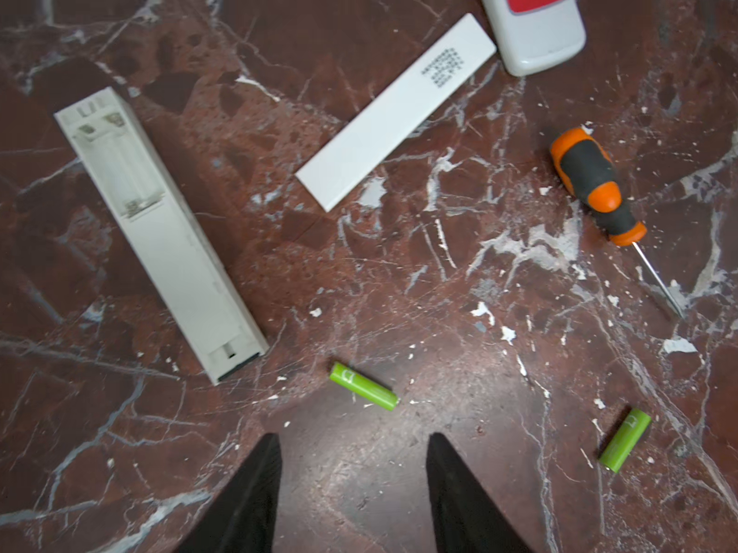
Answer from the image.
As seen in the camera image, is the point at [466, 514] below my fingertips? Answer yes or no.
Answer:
Yes
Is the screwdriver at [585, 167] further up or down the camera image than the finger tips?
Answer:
Up
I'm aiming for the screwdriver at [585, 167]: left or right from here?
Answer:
Right
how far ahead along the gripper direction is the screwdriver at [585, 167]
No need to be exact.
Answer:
Roughly 5 inches
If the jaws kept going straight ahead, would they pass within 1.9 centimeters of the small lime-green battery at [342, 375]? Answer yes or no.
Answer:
No
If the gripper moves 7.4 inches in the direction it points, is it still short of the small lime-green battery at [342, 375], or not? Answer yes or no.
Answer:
No
